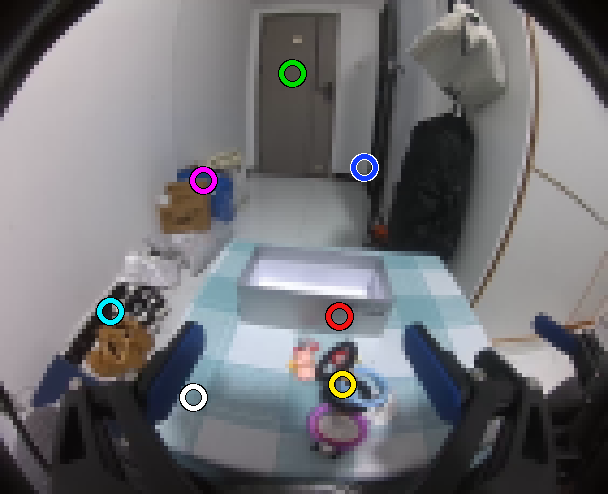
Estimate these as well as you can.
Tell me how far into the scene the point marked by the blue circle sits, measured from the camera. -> About 237.7 cm.
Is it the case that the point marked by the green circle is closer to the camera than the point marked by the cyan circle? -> No.
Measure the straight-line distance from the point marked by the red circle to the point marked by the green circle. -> About 257.1 cm.
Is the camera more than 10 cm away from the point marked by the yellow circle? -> Yes.
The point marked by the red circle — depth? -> About 26.3 cm.
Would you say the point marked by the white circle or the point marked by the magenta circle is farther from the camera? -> The point marked by the magenta circle.
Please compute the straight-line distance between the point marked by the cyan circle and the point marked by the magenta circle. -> About 78.1 cm.
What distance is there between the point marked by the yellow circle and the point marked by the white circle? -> About 15.2 cm.
